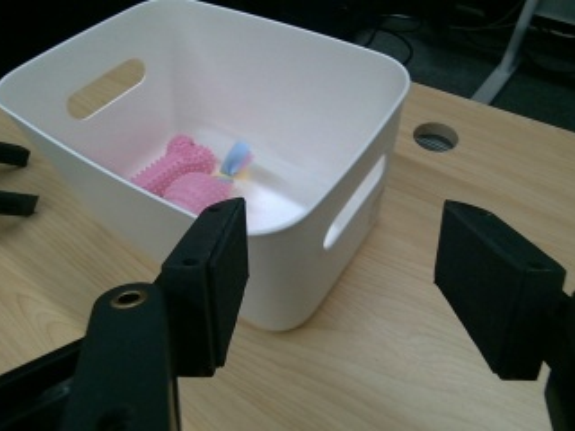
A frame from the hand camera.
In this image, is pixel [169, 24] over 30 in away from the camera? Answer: no
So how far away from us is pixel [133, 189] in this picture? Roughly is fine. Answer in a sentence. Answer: I'd say 8 in.
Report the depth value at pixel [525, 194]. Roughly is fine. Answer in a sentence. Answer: The camera is 15 in from pixel [525, 194].
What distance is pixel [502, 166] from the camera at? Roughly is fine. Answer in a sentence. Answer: I'd estimate 16 in.
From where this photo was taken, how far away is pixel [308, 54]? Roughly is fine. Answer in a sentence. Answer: It's roughly 12 in from the lens.
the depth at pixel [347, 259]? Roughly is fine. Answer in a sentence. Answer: I'd estimate 13 in.
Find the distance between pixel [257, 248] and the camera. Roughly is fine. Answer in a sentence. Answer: The depth is 8 in.
